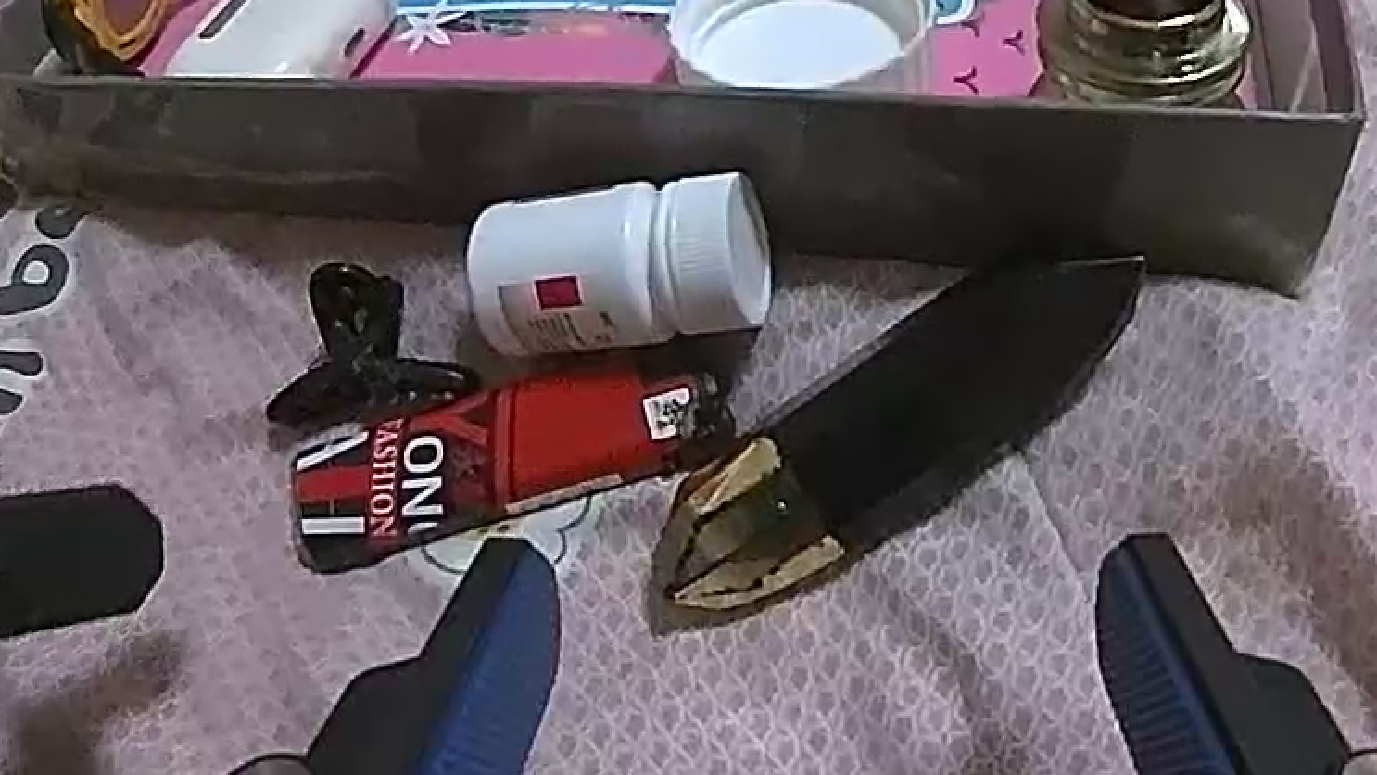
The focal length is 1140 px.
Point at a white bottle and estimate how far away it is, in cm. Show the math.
Location: (612, 262)
Edge pixels: (606, 187), (631, 348)
Span in the image = √((631 − 606)² + (348 − 187)²) = 163 px
Physical span ≈ 2.6 cm
Distance = focal length × physical span ÷ span in the image = 1140 × 2.6 ÷ 163 = 18.2 cm
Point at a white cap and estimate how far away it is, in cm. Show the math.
Location: (797, 15)
Edge pixels: (671, 15), (934, 15)
Span in the image = 934 − 671 = 263 px
Physical span ≈ 5.1 cm
Distance = focal length × physical span ÷ span in the image = 1140 × 5.1 ÷ 263 = 22.1 cm
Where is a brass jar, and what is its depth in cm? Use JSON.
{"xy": [1142, 32], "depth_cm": 17.3}
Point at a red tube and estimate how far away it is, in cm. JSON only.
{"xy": [516, 447], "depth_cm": 18.3}
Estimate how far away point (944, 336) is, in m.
0.170
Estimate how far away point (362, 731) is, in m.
0.083
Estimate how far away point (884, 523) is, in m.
0.169
